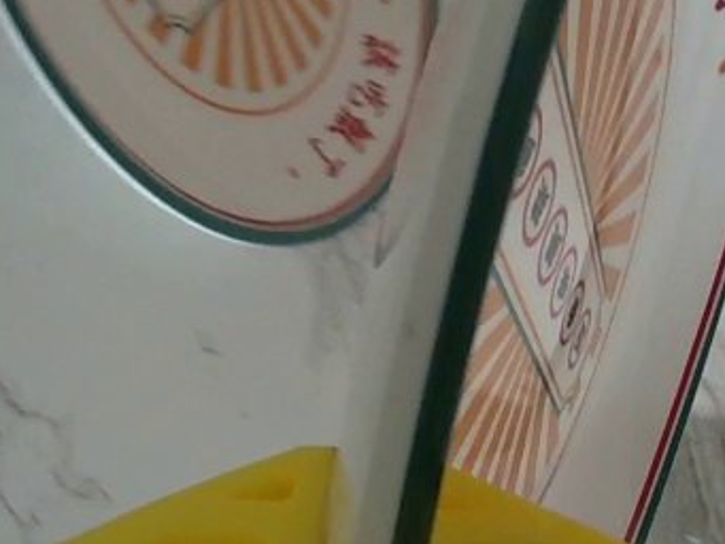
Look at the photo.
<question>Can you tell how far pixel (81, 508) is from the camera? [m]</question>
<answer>From the lens, pixel (81, 508) is about 0.200 metres away.</answer>
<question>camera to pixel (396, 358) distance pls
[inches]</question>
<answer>From the lens, pixel (396, 358) is about 2.2 inches away.</answer>
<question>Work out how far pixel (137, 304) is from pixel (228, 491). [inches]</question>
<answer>Pixel (137, 304) and pixel (228, 491) sit about 5.6 inches from each other.</answer>
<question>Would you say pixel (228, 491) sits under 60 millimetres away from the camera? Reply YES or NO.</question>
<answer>NO</answer>
